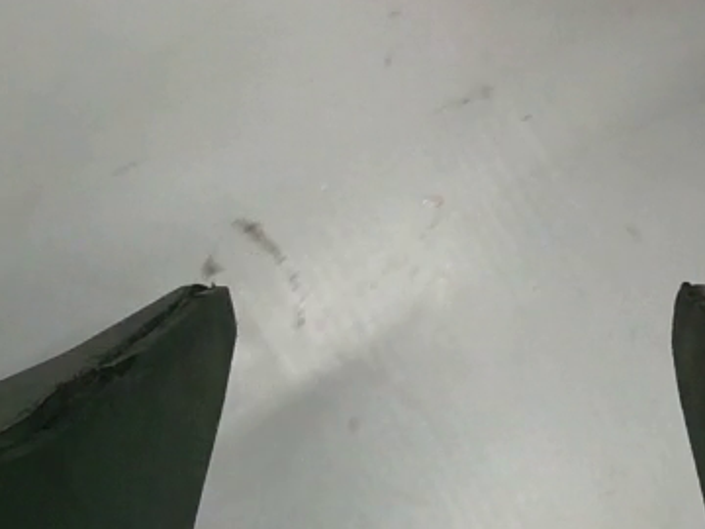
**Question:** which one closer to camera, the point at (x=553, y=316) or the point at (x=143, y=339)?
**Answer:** When the point at (x=553, y=316) and the point at (x=143, y=339) are compared by distance to the camera, the closer is the point at (x=143, y=339).

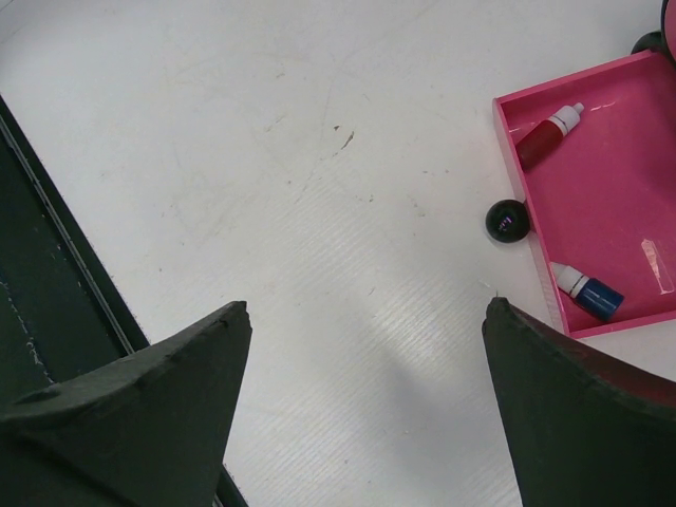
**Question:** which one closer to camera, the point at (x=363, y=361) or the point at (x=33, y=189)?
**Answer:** When the point at (x=363, y=361) and the point at (x=33, y=189) are compared by distance to the camera, the closer is the point at (x=363, y=361).

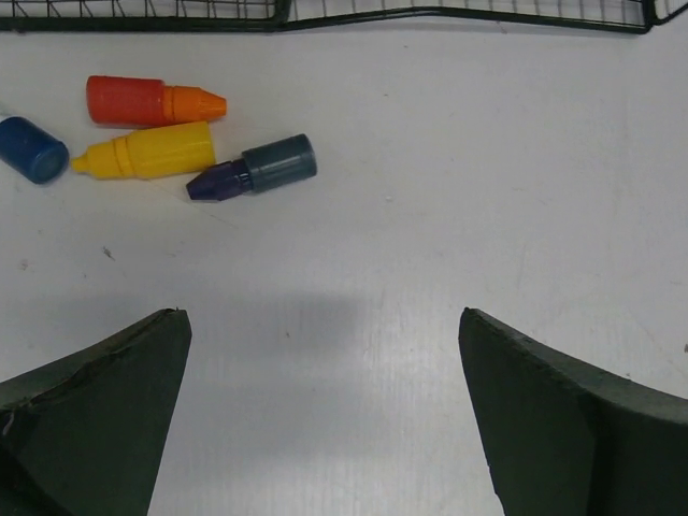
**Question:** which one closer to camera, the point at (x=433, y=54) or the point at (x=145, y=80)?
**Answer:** When the point at (x=433, y=54) and the point at (x=145, y=80) are compared by distance to the camera, the closer is the point at (x=145, y=80).

